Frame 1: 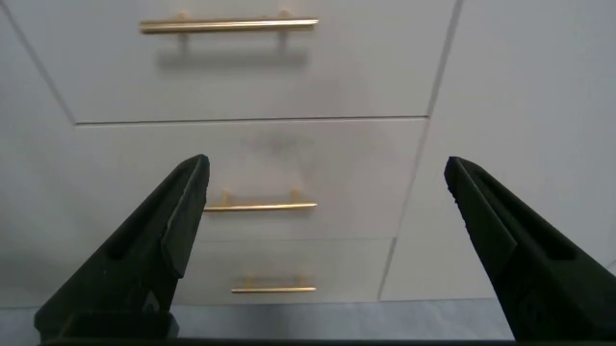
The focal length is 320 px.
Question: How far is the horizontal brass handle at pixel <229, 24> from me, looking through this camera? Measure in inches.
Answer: Maybe 9.9 inches.

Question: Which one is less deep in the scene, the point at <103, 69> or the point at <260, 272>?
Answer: Looks like the point at <103, 69>.

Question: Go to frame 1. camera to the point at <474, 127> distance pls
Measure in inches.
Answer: Maybe 14.2 inches.

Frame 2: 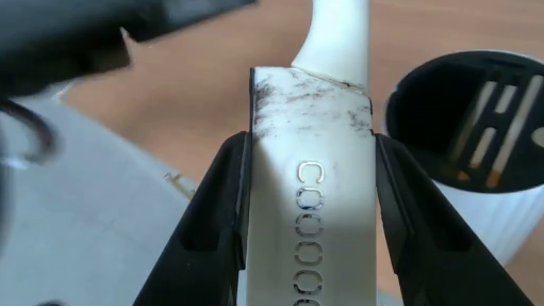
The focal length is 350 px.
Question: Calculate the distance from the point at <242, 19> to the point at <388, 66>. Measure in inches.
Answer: It's about 16.9 inches.

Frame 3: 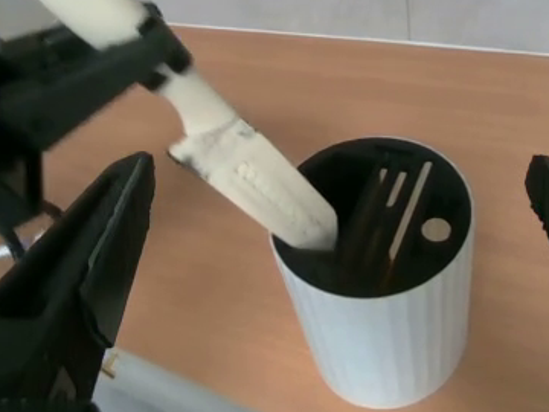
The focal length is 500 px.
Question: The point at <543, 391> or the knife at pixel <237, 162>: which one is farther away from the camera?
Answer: The point at <543, 391>.

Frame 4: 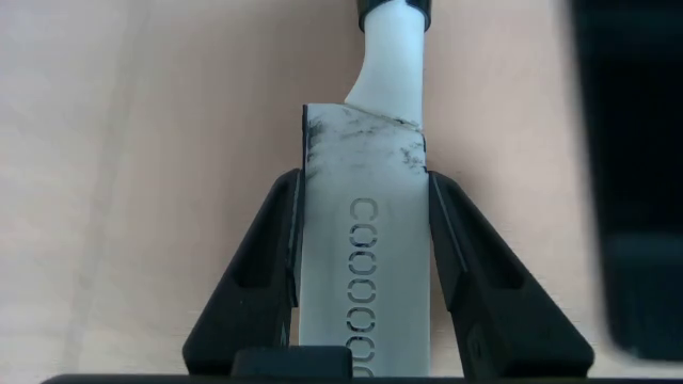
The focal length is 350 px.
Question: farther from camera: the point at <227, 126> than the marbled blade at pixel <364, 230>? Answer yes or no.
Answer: yes

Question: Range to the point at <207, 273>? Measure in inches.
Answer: Roughly 6.0 inches.

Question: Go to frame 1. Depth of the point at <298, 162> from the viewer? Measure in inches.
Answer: Its depth is about 15.3 inches.

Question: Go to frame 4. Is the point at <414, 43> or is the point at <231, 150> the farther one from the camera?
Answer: I think the point at <231, 150>.

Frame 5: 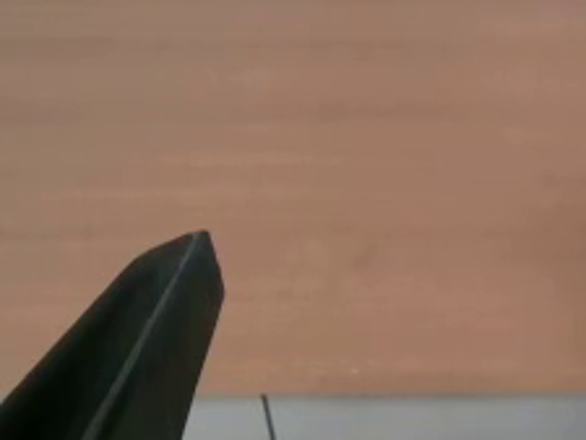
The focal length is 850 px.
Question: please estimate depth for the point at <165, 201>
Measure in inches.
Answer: Roughly 21.3 inches.

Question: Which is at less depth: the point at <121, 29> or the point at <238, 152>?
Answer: The point at <238, 152>.

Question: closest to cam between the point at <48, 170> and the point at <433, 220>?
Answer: It's the point at <433, 220>.

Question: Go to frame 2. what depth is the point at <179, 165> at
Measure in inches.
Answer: About 24.7 inches from the camera.

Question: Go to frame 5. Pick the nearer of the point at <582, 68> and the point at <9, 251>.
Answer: The point at <9, 251>, by the look of it.

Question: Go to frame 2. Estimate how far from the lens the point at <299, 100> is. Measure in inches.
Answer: Somewhere near 5.0 inches.

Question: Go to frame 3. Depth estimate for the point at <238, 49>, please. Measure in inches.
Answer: Its depth is about 36.1 inches.

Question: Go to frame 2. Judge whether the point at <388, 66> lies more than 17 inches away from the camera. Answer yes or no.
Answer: yes

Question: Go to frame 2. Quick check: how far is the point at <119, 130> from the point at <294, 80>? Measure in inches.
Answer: My estimate is 27.8 inches.

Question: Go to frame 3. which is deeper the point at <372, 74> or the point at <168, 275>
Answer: The point at <372, 74>, by depth.

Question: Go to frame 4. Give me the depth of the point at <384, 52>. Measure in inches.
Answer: 5.2 inches or so.

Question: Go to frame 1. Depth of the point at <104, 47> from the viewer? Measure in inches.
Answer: I'd estimate 11.3 inches.

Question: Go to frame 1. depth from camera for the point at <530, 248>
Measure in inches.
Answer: Around 3.1 inches.

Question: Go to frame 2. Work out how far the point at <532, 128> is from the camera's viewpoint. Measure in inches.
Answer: The depth is 9.7 inches.

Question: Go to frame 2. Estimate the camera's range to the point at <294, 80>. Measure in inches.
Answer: 5.1 inches or so.

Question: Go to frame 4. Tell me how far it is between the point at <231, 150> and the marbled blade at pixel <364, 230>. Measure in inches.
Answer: That's roughly 3.5 inches.

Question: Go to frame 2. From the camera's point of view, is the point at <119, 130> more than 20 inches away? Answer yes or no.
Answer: yes

